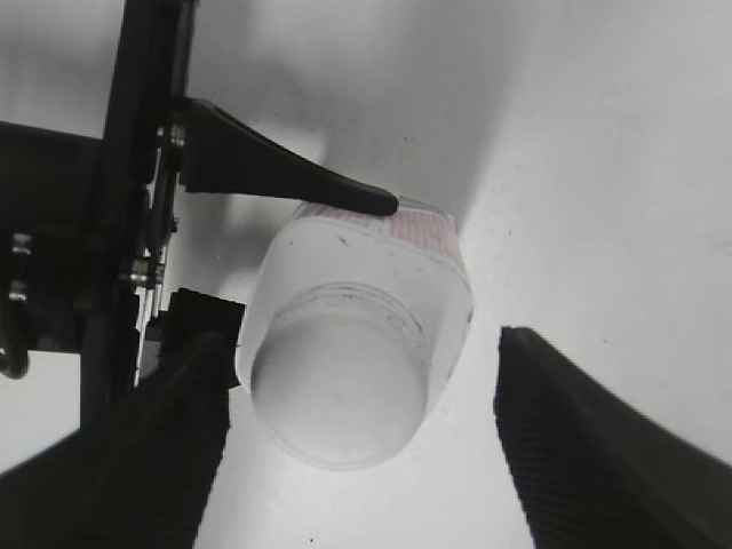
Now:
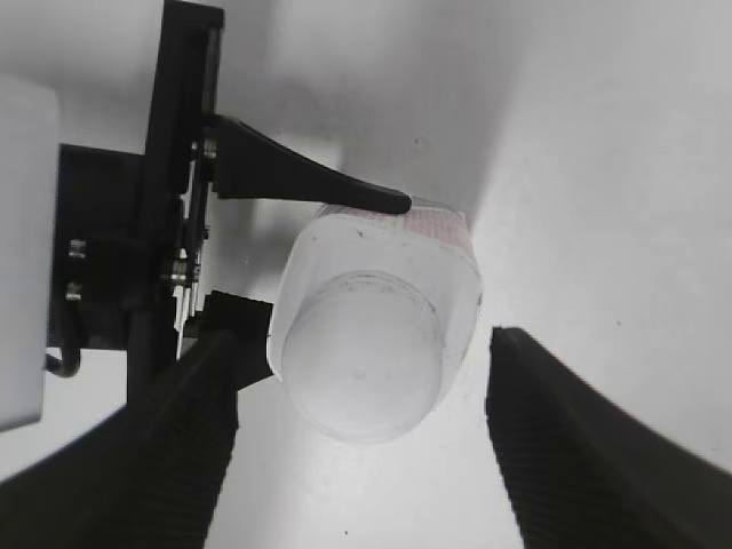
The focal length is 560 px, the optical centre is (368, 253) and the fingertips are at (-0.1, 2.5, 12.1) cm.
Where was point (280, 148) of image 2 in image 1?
[258, 137]
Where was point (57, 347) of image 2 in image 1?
[3, 348]
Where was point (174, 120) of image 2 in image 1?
[137, 103]
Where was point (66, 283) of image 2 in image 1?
[10, 281]
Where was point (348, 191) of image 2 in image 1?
[330, 189]
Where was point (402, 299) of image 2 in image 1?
[385, 315]
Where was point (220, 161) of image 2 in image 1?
[188, 151]
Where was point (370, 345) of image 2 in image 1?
[350, 370]
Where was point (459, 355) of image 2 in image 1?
[444, 376]
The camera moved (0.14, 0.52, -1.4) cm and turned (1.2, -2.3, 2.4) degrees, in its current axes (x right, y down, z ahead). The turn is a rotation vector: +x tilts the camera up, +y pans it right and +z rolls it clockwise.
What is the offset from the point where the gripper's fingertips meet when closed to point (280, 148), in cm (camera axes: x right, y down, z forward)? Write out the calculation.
Same point in image 1: (258, 137)
Lens distortion: small
With the camera's turn undone = (258, 137) rotated by (-1.2, 2.3, -2.4) degrees = (277, 154)
Parallax in y = 154 − 148 = 6 px, too small to triangulate
Estimated depth ≈ 17.9 cm
Right of the camera = (x − centre x) × depth ÷ focal length = (280 − 368) × 17.9 ÷ 560 = -2.8 cm
Down from the camera = (y − centre y) × depth ÷ focal length = (148 − 253) × 17.9 ÷ 560 = -3.4 cm
Offset = (right, down, depth) − fingertips = (-2.8, -3.4, 17.9) − (-0.1, 2.5, 12.1) = (-2.7, -5.9, 5.8) cm
Is that point where the fingertips would close? no
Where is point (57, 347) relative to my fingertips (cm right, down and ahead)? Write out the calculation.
Same point in image 1: (3, 348)
Lens distortion: small
With the camera's turn undone = (3, 348) rotated by (-1.2, 2.3, -2.4) degrees = (37, 372)
Parallax in y = 372 − 347 = 25 px
Pixels from centre = 372 − 253 = 119 px
Depth = (focal length × move down − pixels from centre × move ahead) ÷ parallax = (560 × 0.52 − 119 × (-1.4)) ÷ 25 = (291.2 − (-166.6)) ÷ 25 = 457.8 ÷ 25 = 18.3 cm
Right of the camera = (x − centre x) × depth ÷ focal length = (57 − 368) × 18.3 ÷ 560 = -10.2 cm
Down from the camera = (y − centre y) × depth ÷ focal length = (347 − 253) × 18.3 ÷ 560 = 3.1 cm
Offset = (right, down, depth) − fingertips = (-10.2, 3.1, 18.3) − (-0.1, 2.5, 12.1) = (-10.1, 0.6, 6.2) cm
Is that point where the fingertips would close? no
